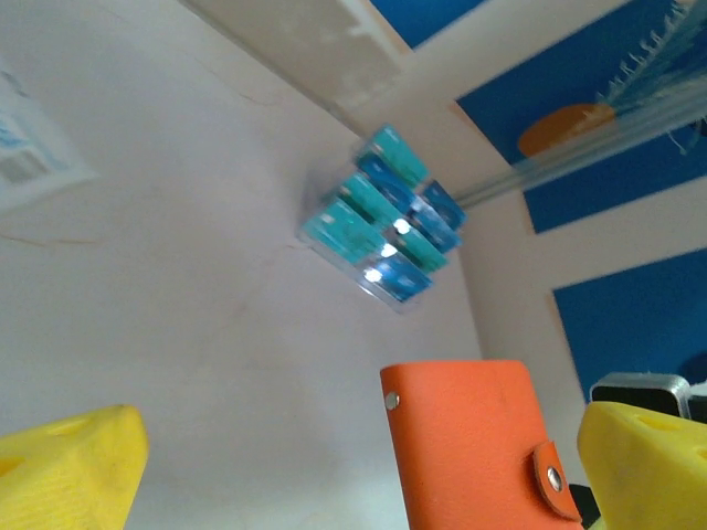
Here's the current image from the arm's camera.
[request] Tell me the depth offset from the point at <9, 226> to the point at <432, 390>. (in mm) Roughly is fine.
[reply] -68 mm
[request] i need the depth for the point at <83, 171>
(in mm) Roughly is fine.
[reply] 291 mm
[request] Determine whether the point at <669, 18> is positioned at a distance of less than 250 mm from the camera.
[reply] No
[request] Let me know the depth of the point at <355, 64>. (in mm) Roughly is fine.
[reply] 572 mm
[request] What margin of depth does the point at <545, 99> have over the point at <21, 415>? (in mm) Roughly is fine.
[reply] 461 mm
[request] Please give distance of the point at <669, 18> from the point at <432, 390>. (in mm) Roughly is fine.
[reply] 666 mm
